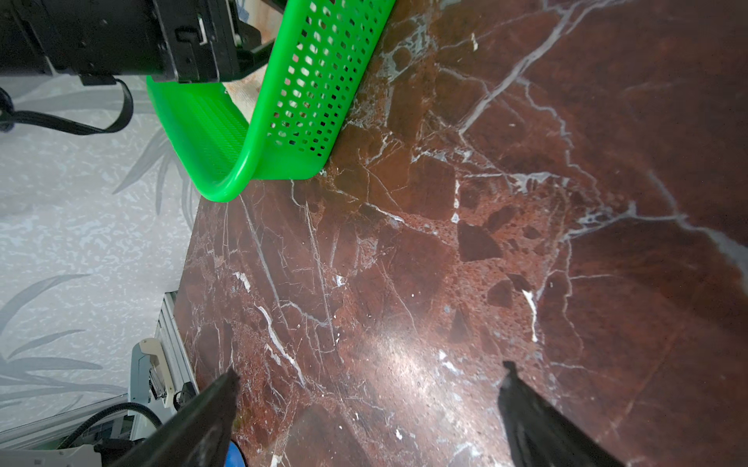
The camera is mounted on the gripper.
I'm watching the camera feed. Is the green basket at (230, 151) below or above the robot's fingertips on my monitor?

The green basket at (230, 151) appears above the robot's fingertips in the 2D image.

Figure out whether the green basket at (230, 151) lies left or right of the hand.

Confirmed: left.

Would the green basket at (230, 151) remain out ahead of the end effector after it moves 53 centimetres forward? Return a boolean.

false

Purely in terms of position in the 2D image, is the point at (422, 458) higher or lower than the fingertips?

In the 2D image, the point at (422, 458) appears lower than the fingertips.

